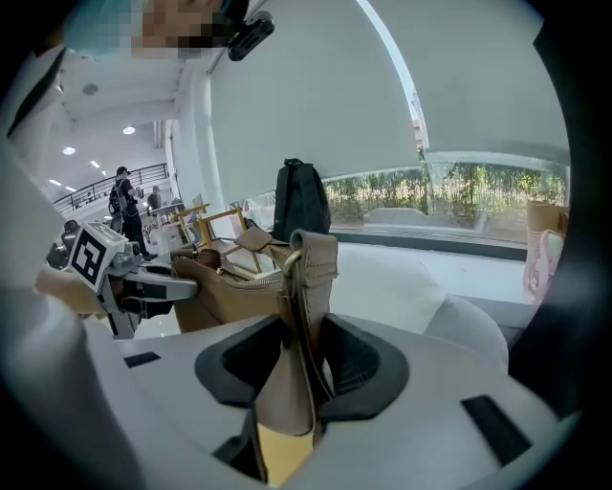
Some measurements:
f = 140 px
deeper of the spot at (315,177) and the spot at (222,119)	The spot at (222,119)
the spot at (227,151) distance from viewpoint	45.9 inches
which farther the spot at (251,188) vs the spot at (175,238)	The spot at (175,238)
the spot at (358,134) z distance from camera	21.1 inches
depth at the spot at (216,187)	56.8 inches
